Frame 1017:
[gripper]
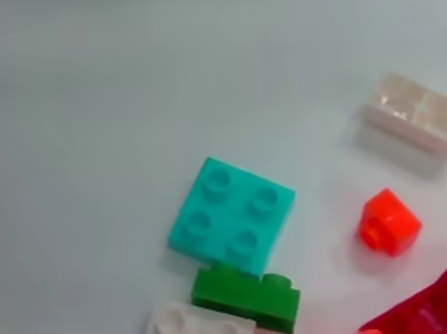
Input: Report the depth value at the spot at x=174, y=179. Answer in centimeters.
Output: The spot at x=174, y=179 is at a depth of 29.8 centimeters.
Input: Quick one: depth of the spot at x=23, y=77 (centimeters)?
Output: The spot at x=23, y=77 sits 31.3 centimeters from the camera.
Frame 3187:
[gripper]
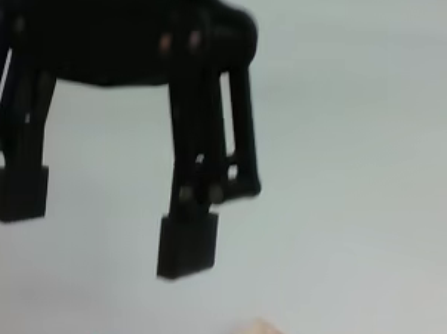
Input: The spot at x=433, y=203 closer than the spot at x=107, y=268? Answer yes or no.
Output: No.
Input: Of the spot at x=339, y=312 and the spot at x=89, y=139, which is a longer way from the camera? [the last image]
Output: Between the spot at x=339, y=312 and the spot at x=89, y=139, the one lying at greater depth is the spot at x=89, y=139.
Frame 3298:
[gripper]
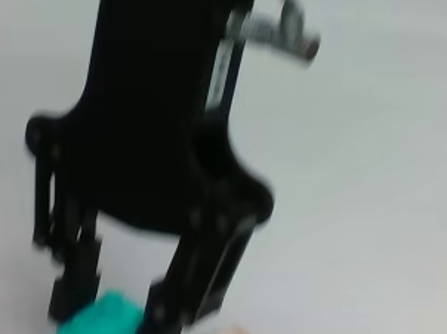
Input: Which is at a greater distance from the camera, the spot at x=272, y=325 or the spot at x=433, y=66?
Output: As for the spot at x=272, y=325 and the spot at x=433, y=66, the farther away is the spot at x=433, y=66.
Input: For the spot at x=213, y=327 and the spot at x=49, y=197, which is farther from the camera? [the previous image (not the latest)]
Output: Looking at the spot at x=213, y=327 and the spot at x=49, y=197, the one further back is the spot at x=49, y=197.
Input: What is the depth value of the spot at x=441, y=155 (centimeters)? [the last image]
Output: The depth of the spot at x=441, y=155 is 50.1 centimeters.
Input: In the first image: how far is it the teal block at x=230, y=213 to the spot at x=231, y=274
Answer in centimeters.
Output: The distance separating the teal block at x=230, y=213 and the spot at x=231, y=274 is roughly 2.0 centimeters.
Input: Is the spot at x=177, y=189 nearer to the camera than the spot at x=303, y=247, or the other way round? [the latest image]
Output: Out of the spot at x=303, y=247 and the spot at x=177, y=189, closest to the camera is the spot at x=177, y=189.
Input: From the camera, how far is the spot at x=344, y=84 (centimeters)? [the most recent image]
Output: The depth of the spot at x=344, y=84 is 55.6 centimeters.
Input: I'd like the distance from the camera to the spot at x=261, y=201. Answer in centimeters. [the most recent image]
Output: The depth at the spot at x=261, y=201 is 28.2 centimeters.
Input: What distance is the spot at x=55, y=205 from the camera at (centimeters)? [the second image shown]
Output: The spot at x=55, y=205 sits 42.5 centimeters from the camera.
